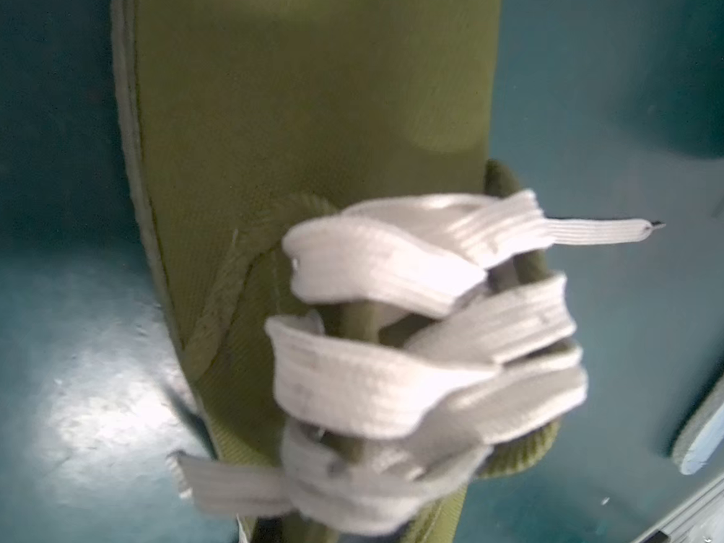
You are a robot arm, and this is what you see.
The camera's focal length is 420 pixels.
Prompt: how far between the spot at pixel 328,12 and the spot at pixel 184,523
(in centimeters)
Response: 16.6 centimeters

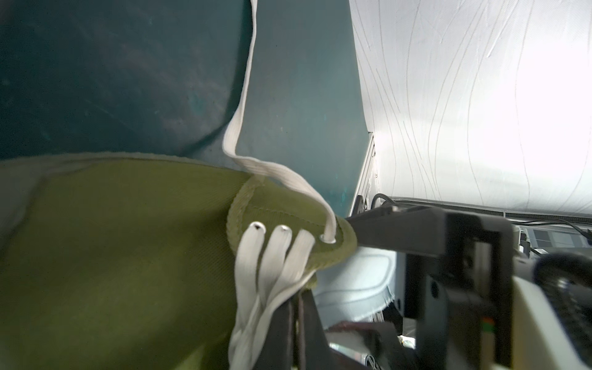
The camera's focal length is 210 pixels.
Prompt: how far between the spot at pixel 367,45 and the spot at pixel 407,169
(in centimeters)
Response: 36.6 centimeters

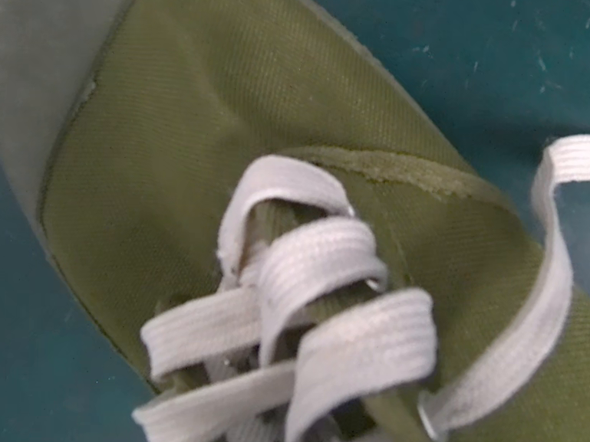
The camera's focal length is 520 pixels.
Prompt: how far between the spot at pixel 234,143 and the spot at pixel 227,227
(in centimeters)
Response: 3.4 centimeters

